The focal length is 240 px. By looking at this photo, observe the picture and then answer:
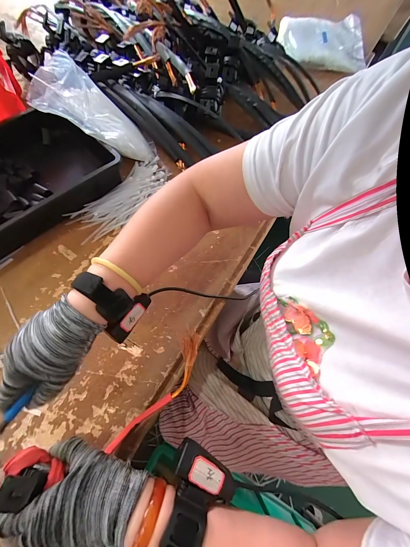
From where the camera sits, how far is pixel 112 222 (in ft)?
1.46

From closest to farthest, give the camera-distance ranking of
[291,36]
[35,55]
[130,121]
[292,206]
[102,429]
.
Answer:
1. [292,206]
2. [102,429]
3. [130,121]
4. [35,55]
5. [291,36]

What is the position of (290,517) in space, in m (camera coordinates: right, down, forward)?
(0.252, 0.723, 0.702)

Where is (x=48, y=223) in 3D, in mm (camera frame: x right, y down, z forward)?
(-282, -89, 427)

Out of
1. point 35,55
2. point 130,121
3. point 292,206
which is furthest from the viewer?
point 35,55

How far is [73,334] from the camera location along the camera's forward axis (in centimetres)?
24.9

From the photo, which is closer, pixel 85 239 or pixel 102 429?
pixel 102 429

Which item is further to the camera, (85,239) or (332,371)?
(85,239)

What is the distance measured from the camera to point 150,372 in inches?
13.73

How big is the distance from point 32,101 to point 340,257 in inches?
21.06

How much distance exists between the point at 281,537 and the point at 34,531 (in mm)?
233

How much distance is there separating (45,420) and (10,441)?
4.5cm

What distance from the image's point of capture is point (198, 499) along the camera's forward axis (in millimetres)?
246

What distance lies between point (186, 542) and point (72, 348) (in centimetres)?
20.9

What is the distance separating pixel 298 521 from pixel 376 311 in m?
0.90

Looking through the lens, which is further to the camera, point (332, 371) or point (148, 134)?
point (148, 134)

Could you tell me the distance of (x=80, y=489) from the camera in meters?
0.23

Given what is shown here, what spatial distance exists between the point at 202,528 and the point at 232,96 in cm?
72.0

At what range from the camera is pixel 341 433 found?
0.602ft

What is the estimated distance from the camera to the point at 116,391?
33.8 cm

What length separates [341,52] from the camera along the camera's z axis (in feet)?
2.18

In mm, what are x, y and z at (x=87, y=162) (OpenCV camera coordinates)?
(-241, -227, 486)

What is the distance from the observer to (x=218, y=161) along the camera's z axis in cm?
29.0
